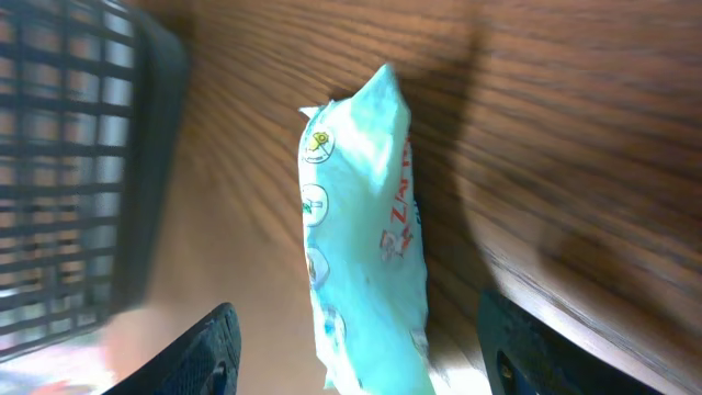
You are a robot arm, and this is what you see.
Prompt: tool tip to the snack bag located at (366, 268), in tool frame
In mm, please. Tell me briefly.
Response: 6 mm right, 3 mm up and 22 mm forward, gripper frame.

